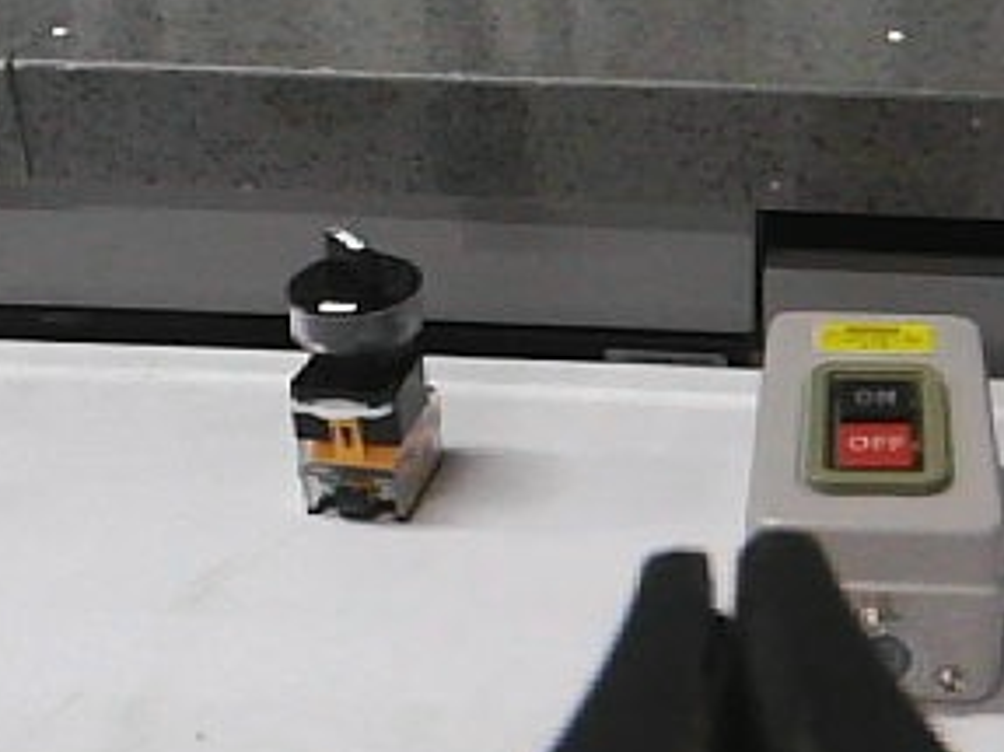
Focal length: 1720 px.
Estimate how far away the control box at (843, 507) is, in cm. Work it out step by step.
Physical size ≈ 5.5 cm
Edge pixels: (750, 507), (1002, 507)
Size in the image = 1002 − 750 = 252 px
Depth = focal length × physical size ÷ size in the image = 1720 × 5.5 ÷ 252 = 37.5 cm
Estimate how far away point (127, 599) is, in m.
0.430
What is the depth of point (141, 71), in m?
0.506
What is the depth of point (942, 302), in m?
0.526
